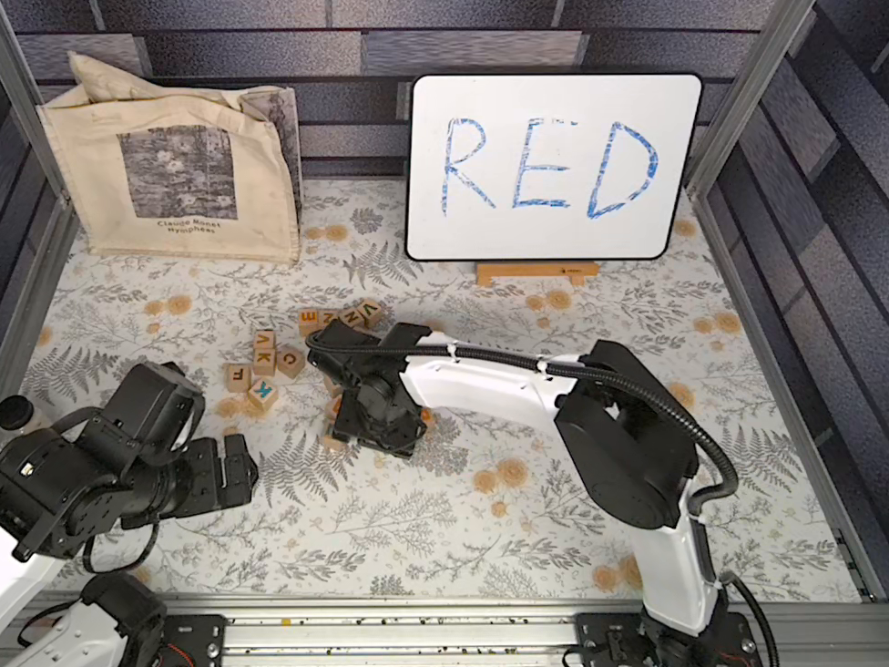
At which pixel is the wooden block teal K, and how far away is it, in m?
(261, 394), 0.932 m
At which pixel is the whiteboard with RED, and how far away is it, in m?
(503, 167), 0.983 m
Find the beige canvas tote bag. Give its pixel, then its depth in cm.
(195, 173), 102.2 cm
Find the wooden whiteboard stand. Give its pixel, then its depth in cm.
(485, 272), 106.8 cm
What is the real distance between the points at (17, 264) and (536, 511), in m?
0.903
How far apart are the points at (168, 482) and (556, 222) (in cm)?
69.5
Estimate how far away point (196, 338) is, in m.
1.027
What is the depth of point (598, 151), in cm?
98.0
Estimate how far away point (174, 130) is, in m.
0.977
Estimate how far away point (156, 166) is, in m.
1.008
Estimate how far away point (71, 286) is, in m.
1.091
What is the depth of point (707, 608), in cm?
63.4
